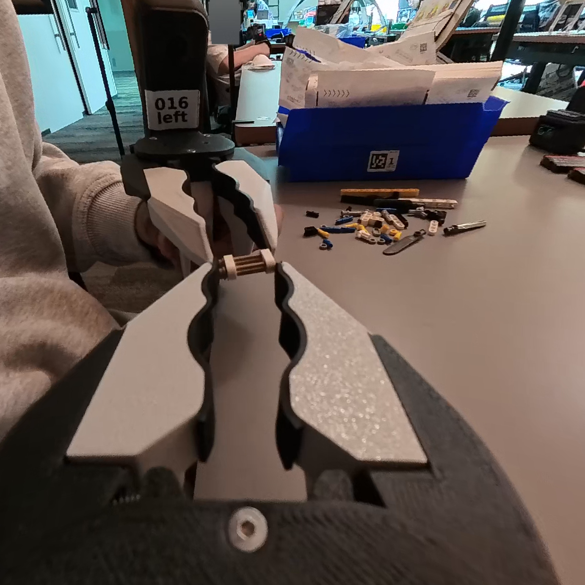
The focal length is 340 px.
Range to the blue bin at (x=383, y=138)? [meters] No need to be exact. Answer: 0.49 metres
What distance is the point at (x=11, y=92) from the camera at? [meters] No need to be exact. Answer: 0.23 metres
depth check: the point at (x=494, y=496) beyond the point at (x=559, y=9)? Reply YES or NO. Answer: NO
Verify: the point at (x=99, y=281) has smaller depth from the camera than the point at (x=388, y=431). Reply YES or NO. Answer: NO
